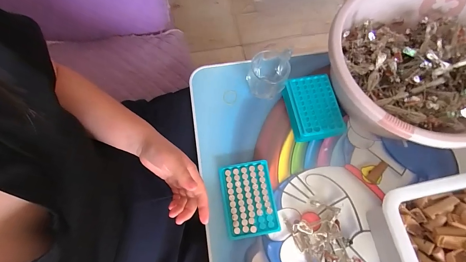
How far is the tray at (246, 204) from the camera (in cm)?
45.2
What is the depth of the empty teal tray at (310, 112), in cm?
49.8
